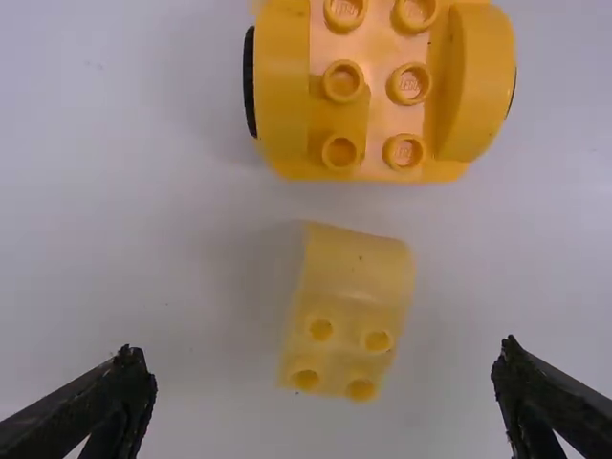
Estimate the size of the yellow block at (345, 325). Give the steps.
Actual size ≈ 4.9 cm
Edge pixels: (332, 396), (364, 233)
Size in the image = sqrt((364 - 332)^2 + (396 - 233)^2) = 166 px
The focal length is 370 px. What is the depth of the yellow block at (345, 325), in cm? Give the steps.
Distance = focal length * actual size / size in the image = 370 * 4.9 / 166 = 10.9 cm
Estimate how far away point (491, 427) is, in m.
0.142
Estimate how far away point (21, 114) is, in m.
0.106
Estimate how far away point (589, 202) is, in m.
0.118
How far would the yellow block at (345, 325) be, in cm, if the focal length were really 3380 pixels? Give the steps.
Distance = focal length * actual size / size in the image = 3380 * 4.9 / 166 = 99.8 cm
